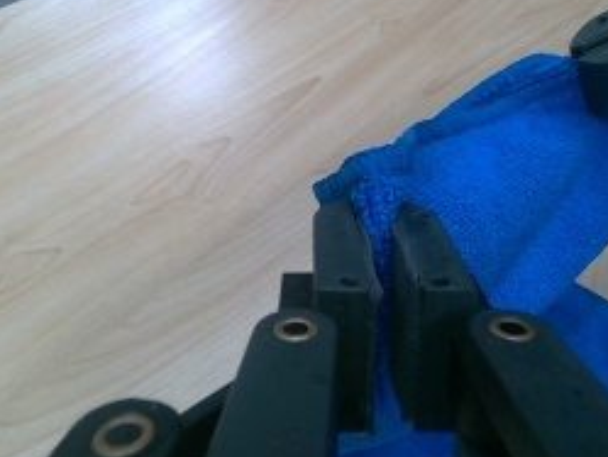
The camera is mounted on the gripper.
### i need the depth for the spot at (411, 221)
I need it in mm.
95 millimeters

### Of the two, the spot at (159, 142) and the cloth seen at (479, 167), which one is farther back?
the spot at (159, 142)

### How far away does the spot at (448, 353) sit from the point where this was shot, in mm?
76 millimeters

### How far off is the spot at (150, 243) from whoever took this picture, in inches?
9.5 inches

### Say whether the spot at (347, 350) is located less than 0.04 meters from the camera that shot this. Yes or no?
no

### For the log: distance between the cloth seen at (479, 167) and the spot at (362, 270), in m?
0.051 meters

